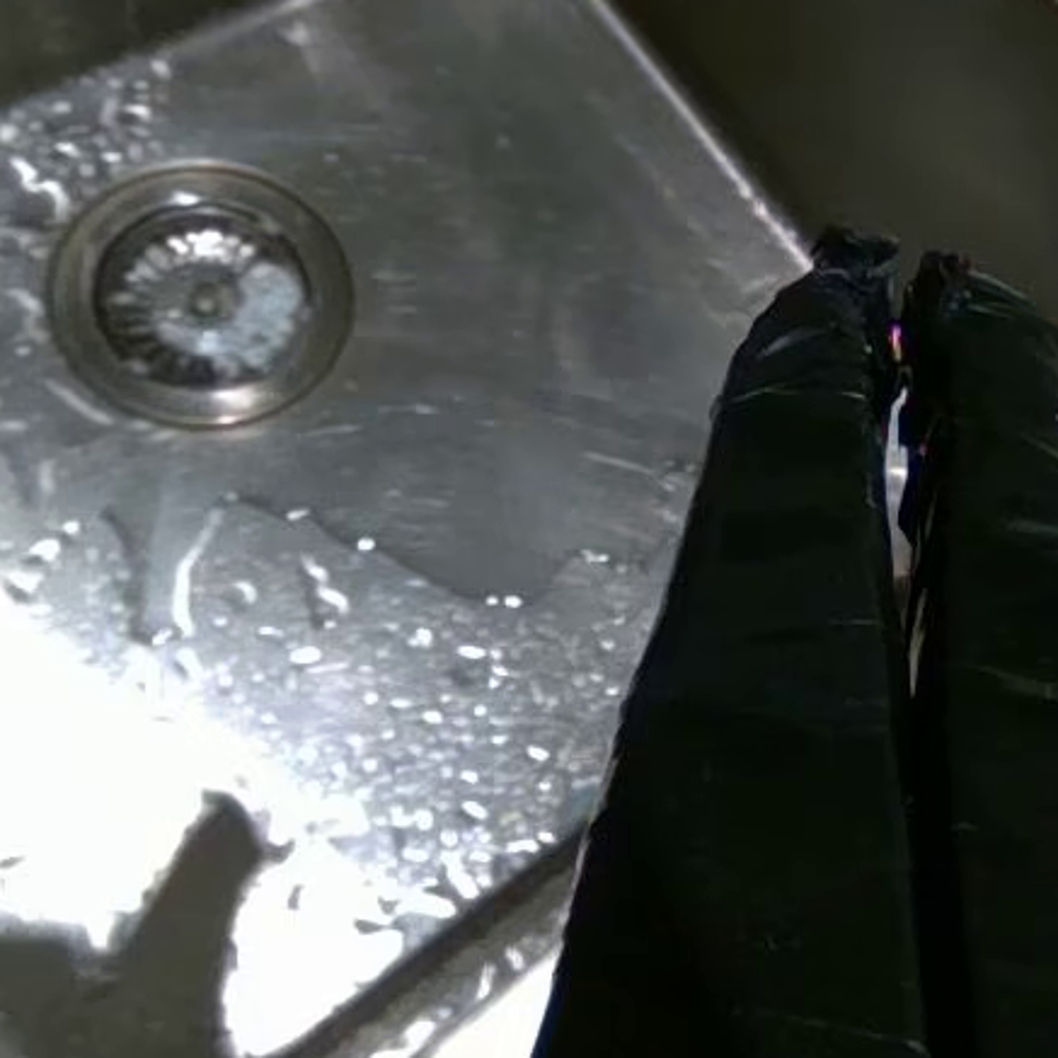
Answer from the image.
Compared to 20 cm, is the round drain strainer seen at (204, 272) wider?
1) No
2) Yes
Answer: 1
